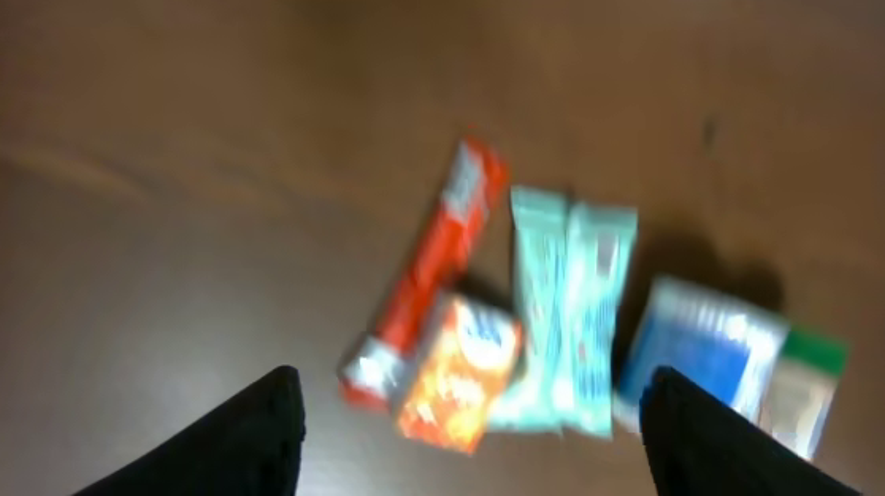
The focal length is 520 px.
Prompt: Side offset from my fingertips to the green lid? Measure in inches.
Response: 8.3 inches to the right

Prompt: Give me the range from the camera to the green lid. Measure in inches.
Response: 12.5 inches

